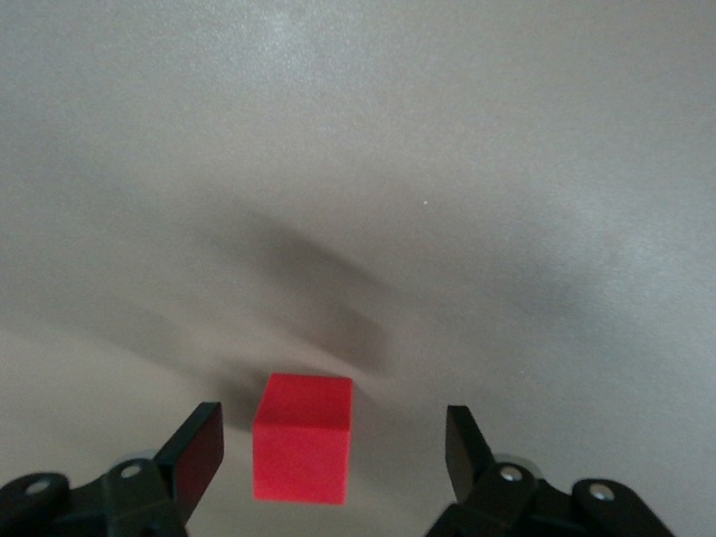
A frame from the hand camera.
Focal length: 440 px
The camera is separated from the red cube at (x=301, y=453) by 15.0 cm.
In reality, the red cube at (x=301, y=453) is 3.4 cm wide.
